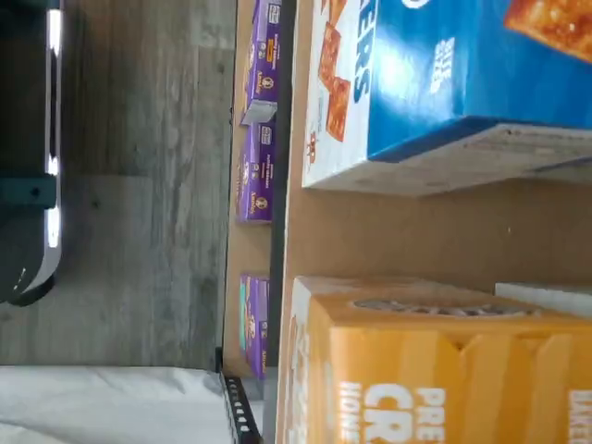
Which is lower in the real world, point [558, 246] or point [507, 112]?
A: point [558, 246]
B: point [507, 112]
A
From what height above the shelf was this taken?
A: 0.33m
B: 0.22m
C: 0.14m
A
